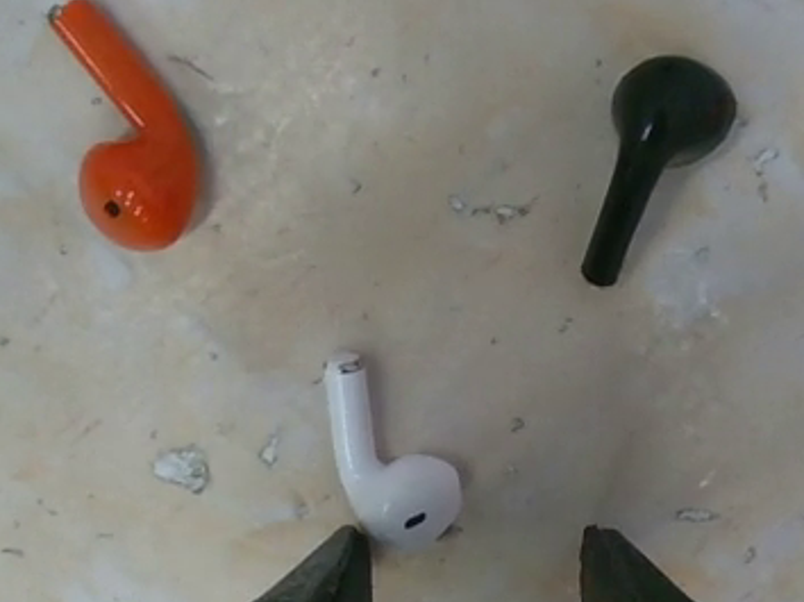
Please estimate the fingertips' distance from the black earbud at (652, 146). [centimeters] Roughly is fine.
The fingertips are 7 centimeters from the black earbud at (652, 146).
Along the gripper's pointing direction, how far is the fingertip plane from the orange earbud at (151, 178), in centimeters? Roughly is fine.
The orange earbud at (151, 178): 2 centimeters.
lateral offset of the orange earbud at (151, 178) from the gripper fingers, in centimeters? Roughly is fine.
It's 4 centimeters to the left.
